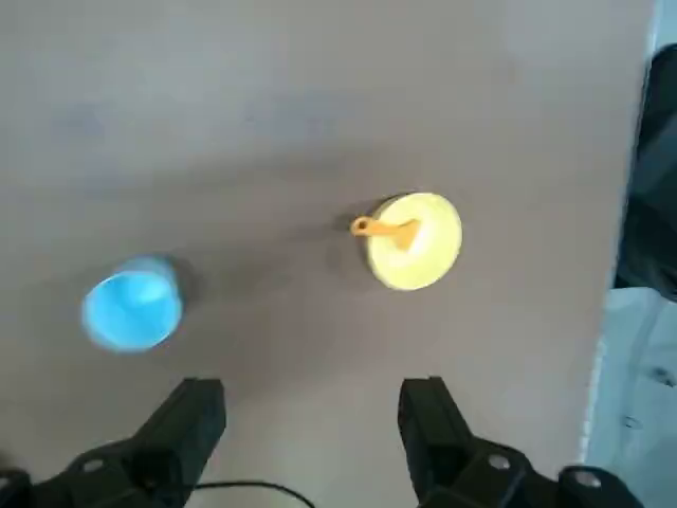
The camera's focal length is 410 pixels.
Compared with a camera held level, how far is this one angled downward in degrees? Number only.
65
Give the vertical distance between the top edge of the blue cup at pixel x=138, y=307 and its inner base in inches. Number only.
3.1
